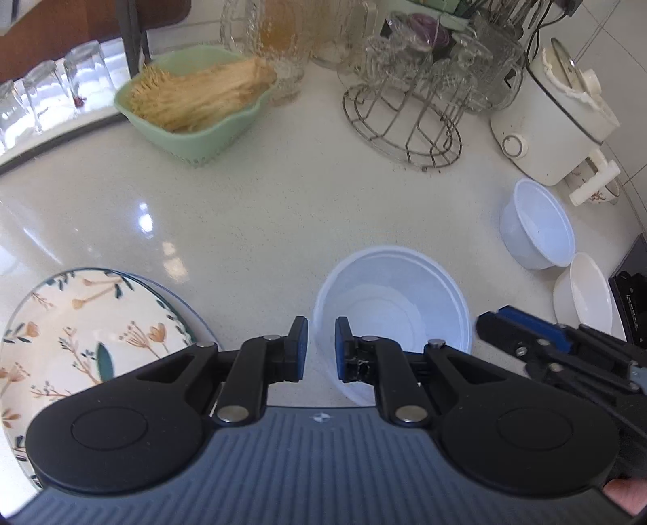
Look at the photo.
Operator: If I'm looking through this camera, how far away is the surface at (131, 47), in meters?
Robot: 0.195
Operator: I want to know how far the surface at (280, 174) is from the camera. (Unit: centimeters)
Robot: 27.9
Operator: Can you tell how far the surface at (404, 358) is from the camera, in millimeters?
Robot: 88
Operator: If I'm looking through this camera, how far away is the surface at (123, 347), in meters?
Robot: 0.160
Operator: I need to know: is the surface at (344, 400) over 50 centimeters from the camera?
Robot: No.
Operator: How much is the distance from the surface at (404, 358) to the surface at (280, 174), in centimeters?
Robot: 22.8
